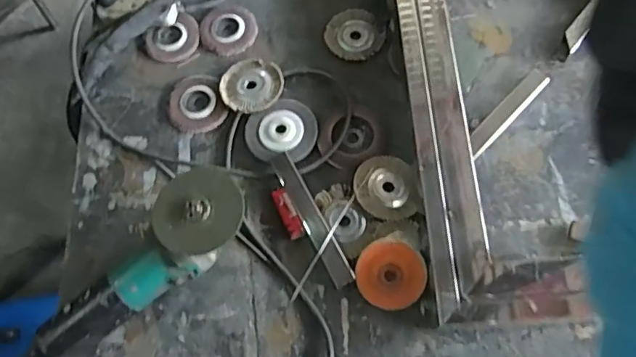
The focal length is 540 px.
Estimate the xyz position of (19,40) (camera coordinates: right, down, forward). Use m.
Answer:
(-0.846, -0.391, 1.534)

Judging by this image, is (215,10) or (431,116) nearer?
(431,116)

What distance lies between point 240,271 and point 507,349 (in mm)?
329

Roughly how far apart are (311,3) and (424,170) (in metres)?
0.327

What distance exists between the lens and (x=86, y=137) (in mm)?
750

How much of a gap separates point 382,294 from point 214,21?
468 mm

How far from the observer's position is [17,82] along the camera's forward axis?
1521mm

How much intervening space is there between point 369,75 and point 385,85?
2.7 centimetres

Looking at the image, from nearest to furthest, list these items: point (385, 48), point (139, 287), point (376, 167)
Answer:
point (139, 287) < point (376, 167) < point (385, 48)

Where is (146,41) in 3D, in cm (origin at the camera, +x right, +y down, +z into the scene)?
(-25.3, -20.1, 79.5)

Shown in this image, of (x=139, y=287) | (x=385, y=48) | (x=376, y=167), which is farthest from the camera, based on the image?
(x=385, y=48)

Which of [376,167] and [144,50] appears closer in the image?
[376,167]

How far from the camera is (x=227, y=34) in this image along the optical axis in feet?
2.608

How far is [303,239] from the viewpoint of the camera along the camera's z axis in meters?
0.673

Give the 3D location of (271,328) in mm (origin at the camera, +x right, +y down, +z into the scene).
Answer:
(-55, 178, 643)

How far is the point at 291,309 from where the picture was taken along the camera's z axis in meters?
0.648

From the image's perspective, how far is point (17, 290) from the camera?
134.7 cm

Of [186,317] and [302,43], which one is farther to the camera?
[302,43]

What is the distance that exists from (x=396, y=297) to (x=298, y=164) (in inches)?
8.30

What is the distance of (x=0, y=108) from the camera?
1508 mm

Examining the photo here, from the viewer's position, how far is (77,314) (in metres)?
0.600

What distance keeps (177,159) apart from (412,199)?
12.52 inches

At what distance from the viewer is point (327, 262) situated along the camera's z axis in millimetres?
659
